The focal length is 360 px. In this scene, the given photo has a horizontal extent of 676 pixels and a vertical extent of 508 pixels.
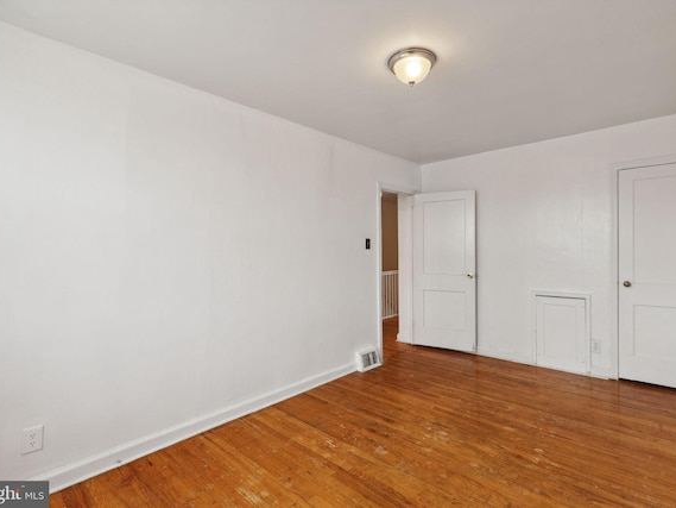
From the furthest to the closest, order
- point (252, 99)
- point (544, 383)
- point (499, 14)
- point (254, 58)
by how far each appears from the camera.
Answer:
point (544, 383)
point (252, 99)
point (254, 58)
point (499, 14)

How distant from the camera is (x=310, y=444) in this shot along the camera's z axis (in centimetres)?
243

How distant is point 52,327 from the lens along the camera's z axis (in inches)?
80.4

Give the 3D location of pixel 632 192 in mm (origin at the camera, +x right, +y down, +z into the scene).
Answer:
(2813, -589, 3350)

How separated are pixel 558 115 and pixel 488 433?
2.71 meters

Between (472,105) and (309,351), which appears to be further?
(309,351)

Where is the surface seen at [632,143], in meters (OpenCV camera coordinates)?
(2.80, -1.05, 3.34)

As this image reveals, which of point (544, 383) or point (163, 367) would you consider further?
point (544, 383)

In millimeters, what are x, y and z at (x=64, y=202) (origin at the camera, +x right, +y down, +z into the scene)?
(-1547, -290, 2076)

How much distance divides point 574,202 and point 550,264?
69cm

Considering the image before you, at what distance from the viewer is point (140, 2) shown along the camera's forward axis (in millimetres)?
1734

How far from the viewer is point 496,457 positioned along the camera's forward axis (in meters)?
2.21

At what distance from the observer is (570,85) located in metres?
2.54

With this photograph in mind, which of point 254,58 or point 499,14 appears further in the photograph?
point 254,58

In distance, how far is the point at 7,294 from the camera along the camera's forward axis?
1910 mm

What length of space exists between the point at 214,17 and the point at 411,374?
3.42 m

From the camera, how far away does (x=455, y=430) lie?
8.40 feet

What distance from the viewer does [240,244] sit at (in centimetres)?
289

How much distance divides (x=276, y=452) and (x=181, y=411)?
2.48 feet

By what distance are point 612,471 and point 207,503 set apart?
2.28m

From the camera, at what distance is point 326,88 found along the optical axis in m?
2.62

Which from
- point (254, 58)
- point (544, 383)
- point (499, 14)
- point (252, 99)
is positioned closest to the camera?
point (499, 14)

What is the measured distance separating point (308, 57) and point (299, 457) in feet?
8.15
